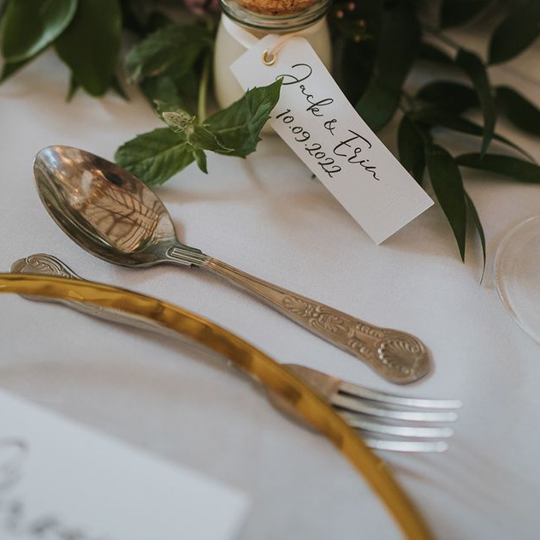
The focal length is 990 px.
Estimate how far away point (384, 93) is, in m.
0.437
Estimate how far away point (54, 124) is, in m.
0.458
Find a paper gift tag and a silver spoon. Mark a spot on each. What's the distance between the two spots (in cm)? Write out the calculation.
Paper gift tag: pixel (334, 138), depth ≈ 40.3 cm
Silver spoon: pixel (153, 241), depth ≈ 39.6 cm
Difference in the image plane ≈ 8.4 cm
Depth difference = 40.3 - 39.6 = 0.7 cm
Distance = √(difference in the image plane² + depth difference²) = √(8.4² + 0.7²) = 8.4 cm
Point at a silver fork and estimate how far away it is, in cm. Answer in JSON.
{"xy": [335, 390], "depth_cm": 34.1}
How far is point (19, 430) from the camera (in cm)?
32.4
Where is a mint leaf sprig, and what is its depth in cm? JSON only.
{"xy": [198, 136], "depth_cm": 40.2}
